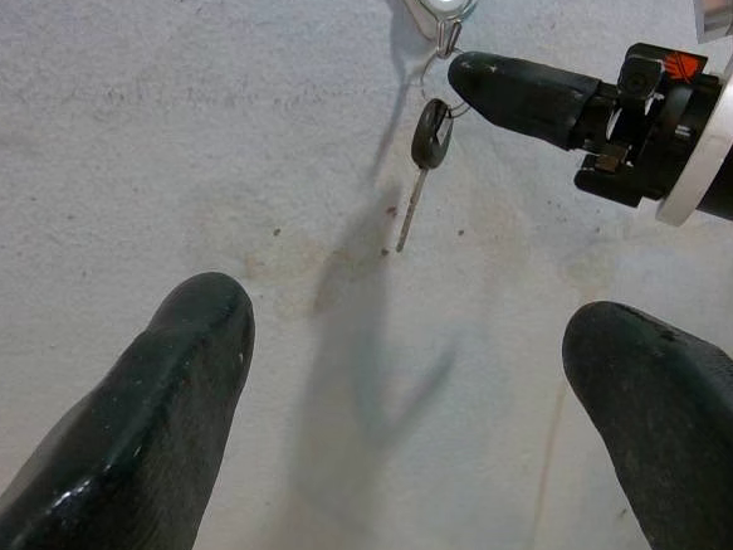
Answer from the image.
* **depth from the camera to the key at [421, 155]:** 283 millimeters
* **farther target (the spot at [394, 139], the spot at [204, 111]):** the spot at [394, 139]
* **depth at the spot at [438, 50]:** 265 millimeters
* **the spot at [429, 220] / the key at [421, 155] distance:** 41 millimeters
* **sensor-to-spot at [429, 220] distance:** 305 millimeters
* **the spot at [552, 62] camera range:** 292 millimeters
